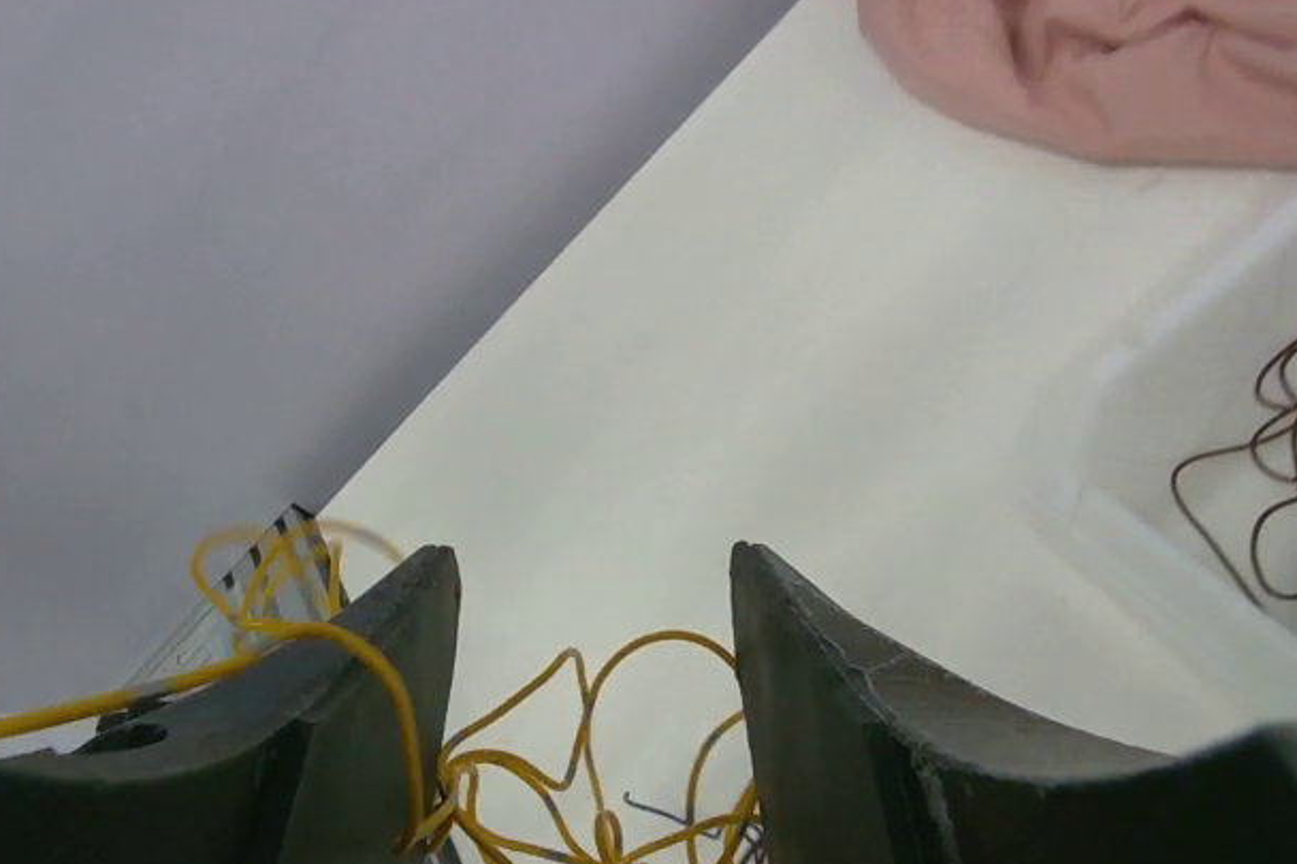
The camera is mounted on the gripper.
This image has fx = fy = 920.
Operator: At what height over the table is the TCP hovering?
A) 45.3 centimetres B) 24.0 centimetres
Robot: B) 24.0 centimetres
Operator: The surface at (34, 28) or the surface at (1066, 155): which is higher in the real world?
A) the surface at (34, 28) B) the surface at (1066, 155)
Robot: A) the surface at (34, 28)
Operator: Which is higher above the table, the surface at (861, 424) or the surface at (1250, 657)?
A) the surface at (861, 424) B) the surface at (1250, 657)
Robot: B) the surface at (1250, 657)
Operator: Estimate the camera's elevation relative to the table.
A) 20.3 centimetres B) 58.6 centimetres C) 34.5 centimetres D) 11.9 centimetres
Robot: C) 34.5 centimetres
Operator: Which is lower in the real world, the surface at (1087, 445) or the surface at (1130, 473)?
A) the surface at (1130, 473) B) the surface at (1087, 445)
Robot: A) the surface at (1130, 473)
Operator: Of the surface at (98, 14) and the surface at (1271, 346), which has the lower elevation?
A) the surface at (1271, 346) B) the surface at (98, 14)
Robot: A) the surface at (1271, 346)
